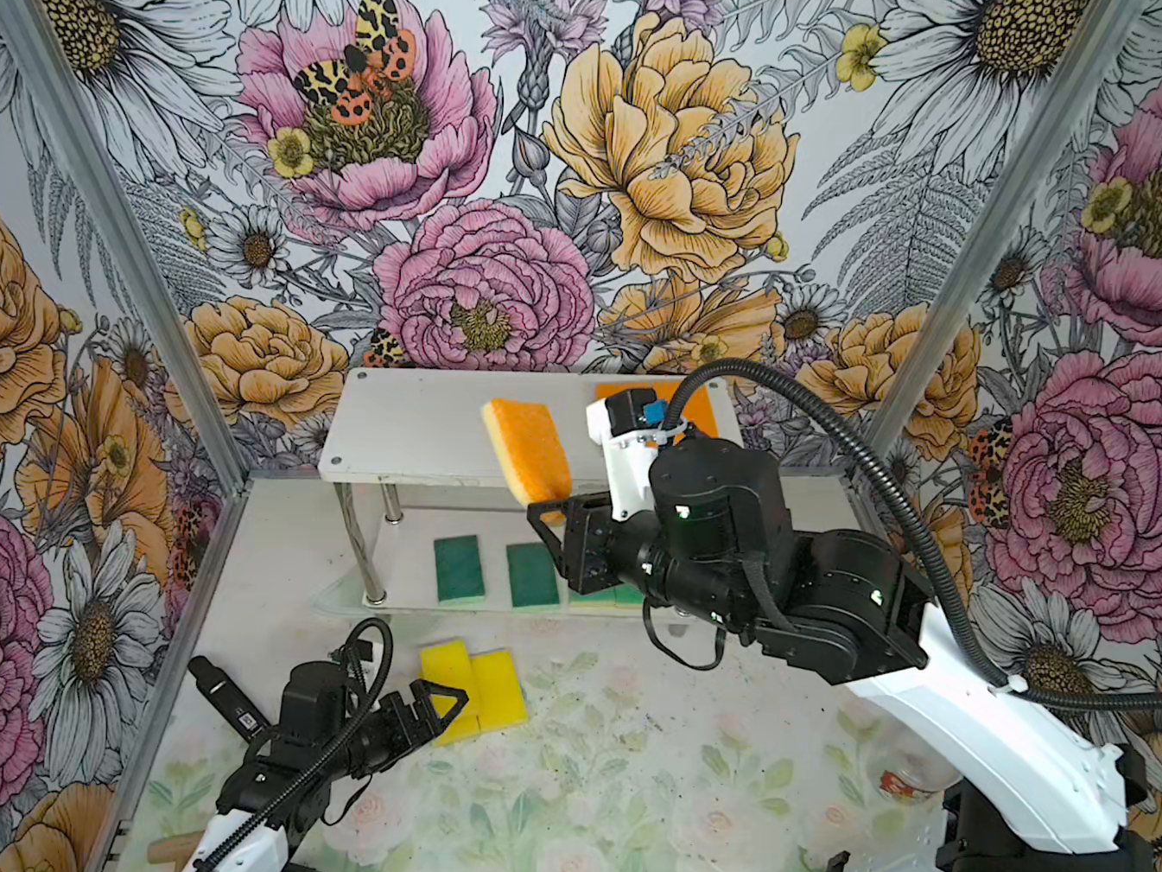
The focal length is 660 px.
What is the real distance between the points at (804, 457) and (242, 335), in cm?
104.3
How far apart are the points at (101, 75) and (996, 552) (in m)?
1.33
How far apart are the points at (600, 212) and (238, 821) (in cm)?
86.4
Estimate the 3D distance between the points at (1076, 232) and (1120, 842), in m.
0.77
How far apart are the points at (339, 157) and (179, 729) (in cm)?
81.2
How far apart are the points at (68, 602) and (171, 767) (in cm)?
25.6
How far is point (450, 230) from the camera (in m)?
0.94
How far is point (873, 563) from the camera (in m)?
0.38
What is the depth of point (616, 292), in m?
1.01
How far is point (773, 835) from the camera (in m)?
0.83
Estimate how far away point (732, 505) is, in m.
0.37
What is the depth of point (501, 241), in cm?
95.6
